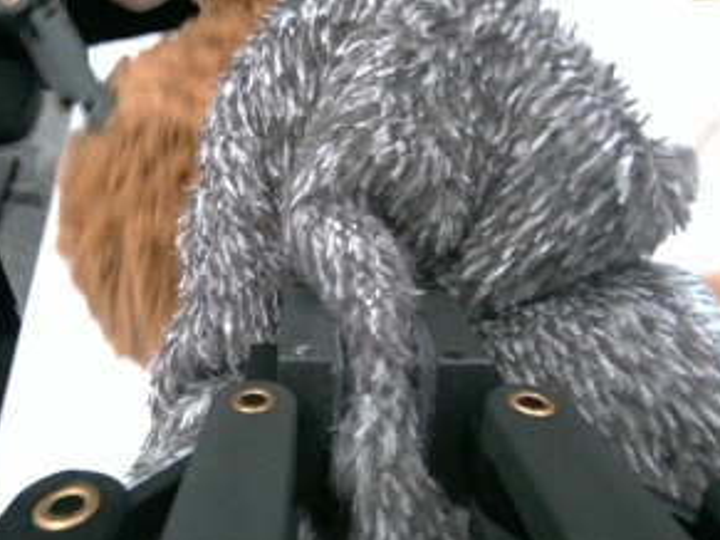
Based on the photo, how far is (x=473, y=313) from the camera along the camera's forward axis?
9.8 centimetres

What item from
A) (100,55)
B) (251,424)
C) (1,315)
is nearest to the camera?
(251,424)

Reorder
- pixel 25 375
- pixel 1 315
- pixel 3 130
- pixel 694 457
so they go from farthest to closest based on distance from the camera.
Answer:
pixel 1 315 > pixel 3 130 > pixel 25 375 > pixel 694 457

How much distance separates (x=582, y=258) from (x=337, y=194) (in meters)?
0.043

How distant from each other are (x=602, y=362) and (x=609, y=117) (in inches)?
1.58

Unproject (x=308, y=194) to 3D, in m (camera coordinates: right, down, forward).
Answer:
(-0.009, -0.013, 0.090)

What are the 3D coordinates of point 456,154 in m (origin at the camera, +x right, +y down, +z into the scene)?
(0.016, -0.019, 0.093)

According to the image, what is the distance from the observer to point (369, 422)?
0.246 ft

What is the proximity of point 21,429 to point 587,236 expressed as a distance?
24.8 centimetres

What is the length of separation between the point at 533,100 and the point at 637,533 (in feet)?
0.221

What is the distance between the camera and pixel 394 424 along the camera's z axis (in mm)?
75

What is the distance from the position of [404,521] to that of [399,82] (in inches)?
2.67

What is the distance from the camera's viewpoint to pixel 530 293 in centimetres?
9.7

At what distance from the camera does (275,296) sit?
96 millimetres

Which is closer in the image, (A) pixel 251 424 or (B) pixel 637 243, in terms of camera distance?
(A) pixel 251 424

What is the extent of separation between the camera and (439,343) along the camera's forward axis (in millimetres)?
79

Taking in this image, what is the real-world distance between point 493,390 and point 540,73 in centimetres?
5.5

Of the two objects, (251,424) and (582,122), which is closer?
(251,424)

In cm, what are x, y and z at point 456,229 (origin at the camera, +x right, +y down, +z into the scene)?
(1.6, -0.7, 9.5)

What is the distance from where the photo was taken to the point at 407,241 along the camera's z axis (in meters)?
0.095

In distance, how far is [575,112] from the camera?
92 mm

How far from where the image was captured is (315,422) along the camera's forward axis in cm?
7.7
